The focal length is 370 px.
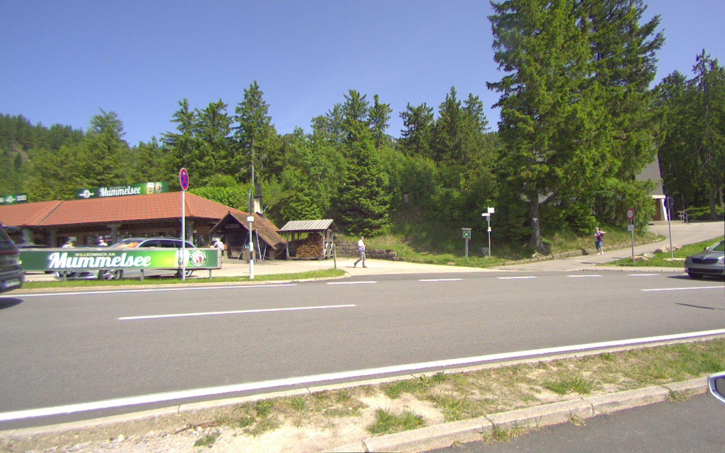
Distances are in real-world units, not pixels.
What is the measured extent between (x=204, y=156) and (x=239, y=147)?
5.72m

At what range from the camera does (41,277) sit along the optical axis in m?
6.68

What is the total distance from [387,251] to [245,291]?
61.8 ft

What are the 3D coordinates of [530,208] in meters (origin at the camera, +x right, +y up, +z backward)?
(10.78, 1.31, -24.30)

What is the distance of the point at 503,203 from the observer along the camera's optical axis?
28227 mm

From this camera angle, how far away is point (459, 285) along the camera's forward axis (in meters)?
9.95

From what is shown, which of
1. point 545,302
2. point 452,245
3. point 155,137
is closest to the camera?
point 545,302

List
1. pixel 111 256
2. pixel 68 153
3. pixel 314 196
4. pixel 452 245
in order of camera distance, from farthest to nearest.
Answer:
pixel 68 153 > pixel 314 196 > pixel 452 245 > pixel 111 256

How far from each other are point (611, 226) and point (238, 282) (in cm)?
2771

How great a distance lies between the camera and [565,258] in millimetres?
21745

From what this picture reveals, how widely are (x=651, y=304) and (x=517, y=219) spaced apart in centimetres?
1660

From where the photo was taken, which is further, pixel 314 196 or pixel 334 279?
pixel 314 196

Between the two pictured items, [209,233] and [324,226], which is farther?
[209,233]

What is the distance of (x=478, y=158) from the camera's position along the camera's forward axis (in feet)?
213

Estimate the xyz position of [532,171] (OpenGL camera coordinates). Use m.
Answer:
(9.61, 3.17, -21.42)

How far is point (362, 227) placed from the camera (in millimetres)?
29703

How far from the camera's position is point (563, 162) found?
2103 centimetres

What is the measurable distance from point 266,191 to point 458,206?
66.0 ft

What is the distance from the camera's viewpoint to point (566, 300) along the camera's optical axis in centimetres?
778

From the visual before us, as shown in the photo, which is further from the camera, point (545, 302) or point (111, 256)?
point (111, 256)

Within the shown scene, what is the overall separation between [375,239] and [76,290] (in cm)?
2162

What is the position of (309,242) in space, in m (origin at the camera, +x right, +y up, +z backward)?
(-4.12, -0.98, -27.36)

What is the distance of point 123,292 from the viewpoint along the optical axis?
27.6ft
